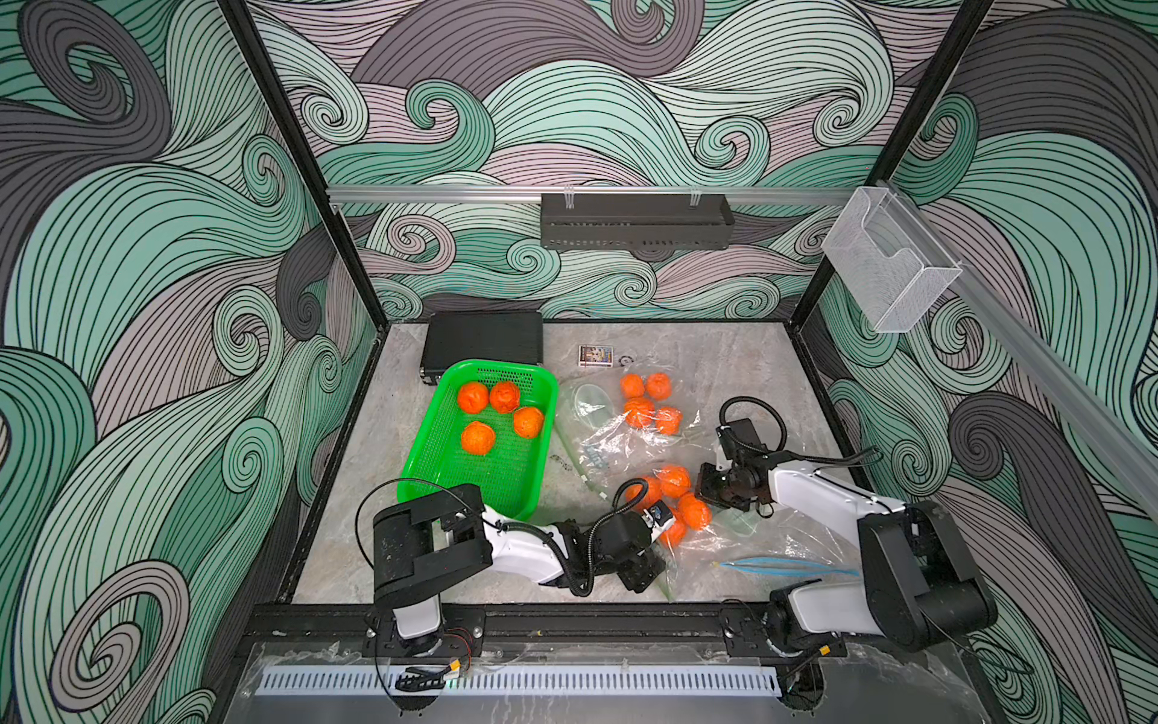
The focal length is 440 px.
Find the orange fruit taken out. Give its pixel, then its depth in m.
(473, 397), 0.987 m
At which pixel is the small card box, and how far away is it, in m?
(590, 356), 1.135 m
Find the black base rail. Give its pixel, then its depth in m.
(462, 627), 0.742 m
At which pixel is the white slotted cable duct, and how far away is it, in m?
(475, 682), 0.709 m
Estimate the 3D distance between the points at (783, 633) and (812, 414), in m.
0.536
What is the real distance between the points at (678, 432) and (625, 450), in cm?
13.7
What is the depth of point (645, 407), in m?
0.972
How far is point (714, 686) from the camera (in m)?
0.705
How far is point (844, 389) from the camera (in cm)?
107.7
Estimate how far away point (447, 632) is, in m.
0.733
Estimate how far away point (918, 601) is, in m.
0.427
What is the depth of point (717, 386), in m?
1.096
